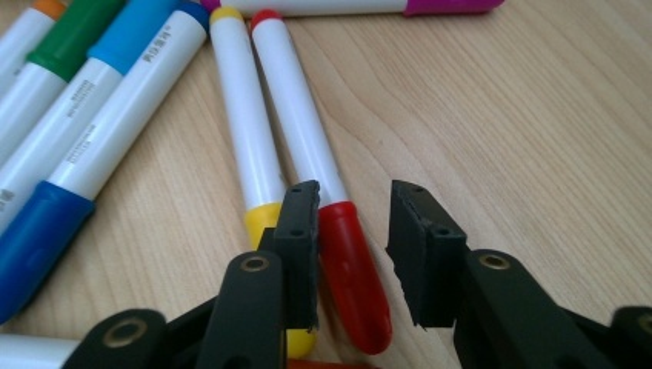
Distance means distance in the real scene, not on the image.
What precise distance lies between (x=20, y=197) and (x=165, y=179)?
44 millimetres

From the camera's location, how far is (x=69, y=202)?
0.361 feet

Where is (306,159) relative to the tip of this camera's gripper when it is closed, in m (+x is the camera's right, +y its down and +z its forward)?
(-0.015, -0.016, 0.006)

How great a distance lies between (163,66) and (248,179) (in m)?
0.06

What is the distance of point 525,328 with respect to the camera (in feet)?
0.17

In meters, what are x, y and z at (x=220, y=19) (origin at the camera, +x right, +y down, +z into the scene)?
(-0.043, -0.068, 0.136)

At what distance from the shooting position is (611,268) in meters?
0.12

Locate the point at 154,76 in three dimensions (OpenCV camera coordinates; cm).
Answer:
(-6.5, -4.1, 12.7)

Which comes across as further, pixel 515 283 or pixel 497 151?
pixel 497 151

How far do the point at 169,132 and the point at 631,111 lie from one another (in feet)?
0.64

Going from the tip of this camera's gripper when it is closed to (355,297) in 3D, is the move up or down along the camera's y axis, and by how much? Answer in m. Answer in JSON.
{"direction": "down", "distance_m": 0.029}

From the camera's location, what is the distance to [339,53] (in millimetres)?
148

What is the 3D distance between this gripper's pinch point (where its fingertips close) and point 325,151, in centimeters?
2.2

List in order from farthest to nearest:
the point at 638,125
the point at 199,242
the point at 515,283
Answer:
1. the point at 638,125
2. the point at 199,242
3. the point at 515,283

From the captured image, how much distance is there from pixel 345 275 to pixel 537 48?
13.8 cm

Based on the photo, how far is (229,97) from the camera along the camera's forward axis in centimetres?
12.6

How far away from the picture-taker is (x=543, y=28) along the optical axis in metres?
0.16

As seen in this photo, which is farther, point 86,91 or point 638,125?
point 638,125

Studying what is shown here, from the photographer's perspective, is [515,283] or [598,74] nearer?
[515,283]

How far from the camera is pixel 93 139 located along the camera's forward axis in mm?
116

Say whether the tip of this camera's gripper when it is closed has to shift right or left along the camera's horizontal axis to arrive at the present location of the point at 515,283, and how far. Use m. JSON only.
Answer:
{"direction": "right", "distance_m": 0.026}

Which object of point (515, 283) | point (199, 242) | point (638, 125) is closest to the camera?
point (515, 283)

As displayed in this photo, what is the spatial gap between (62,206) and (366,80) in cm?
12.2

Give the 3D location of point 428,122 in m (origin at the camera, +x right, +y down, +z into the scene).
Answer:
(0.043, -0.026, 0.139)

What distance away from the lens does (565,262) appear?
4.87 inches

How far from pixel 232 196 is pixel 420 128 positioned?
3.15 inches

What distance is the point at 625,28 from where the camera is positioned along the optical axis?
15.8 cm
